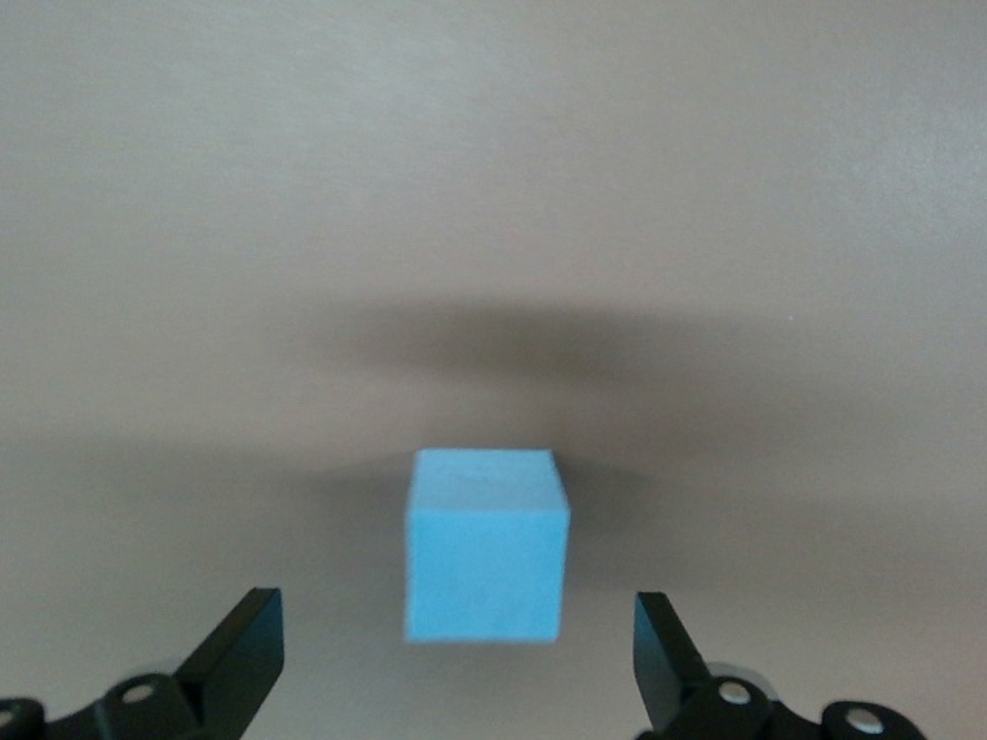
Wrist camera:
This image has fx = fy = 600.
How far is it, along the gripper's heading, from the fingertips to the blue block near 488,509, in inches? About 1.6 in
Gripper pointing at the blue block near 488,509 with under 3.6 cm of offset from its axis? Yes
